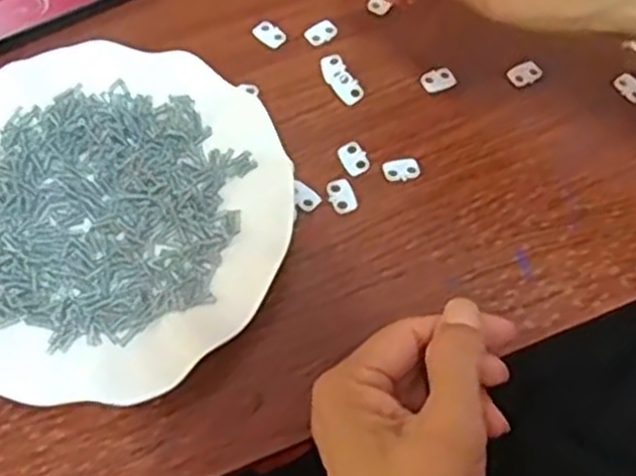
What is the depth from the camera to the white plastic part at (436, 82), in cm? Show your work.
Edges: (421, 86), (454, 74)
Physical span across the line of sight: about 2.0 cm
Apparent span = sqrt((454 - 421)^2 + (86 - 74)^2) = 35 px
Focal length: about 780 px
Distance = focal length * physical span / apparent span = 780 * 2.0 / 35 = 44.6 cm
